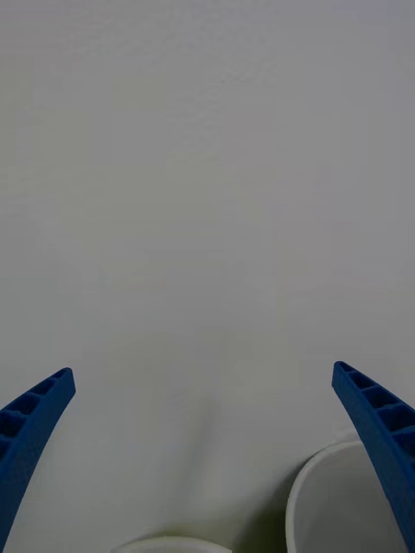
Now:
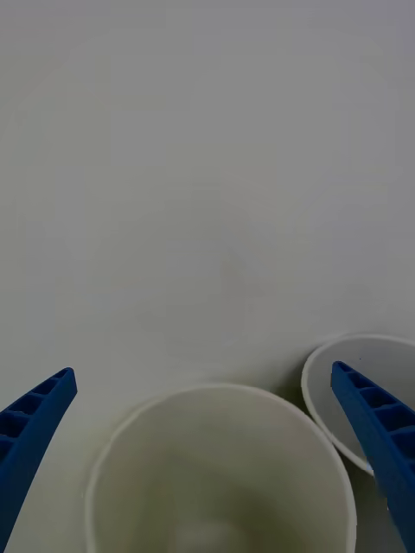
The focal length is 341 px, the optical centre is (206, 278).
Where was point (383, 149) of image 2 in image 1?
[382, 216]
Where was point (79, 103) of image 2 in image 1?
out of view
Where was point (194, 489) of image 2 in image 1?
out of view
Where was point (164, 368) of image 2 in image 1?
[79, 536]
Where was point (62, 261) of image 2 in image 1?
out of view
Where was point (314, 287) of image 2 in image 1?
[296, 394]
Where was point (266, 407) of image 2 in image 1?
out of view
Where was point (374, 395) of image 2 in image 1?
on the gripper
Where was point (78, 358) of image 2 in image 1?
out of view
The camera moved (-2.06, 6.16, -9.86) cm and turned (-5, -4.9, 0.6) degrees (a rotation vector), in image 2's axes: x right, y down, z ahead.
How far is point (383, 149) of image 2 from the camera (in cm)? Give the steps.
Match in image 1: (382, 216)
Lens distortion: small
Corrected for the turn = (382, 216) rotated by (5, 4.9, -0.6) degrees = (424, 179)
Parallax in x = 424 − 383 = 41 px
Pixels from centre = 424 − 206 = 218 px
Depth = (focal length × move right − pixels from centre × move ahead) ÷ parallax = (341 × (-2.06) − 218 × (-9.86)) ÷ 41 = (-702.46 − (-2149.48)) ÷ 41 = 1447.02 ÷ 41 = 35.3 cm
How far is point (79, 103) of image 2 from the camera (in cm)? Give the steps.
Match in image 1: out of view, so can't triangulate
Depth ≈ 24.3 cm
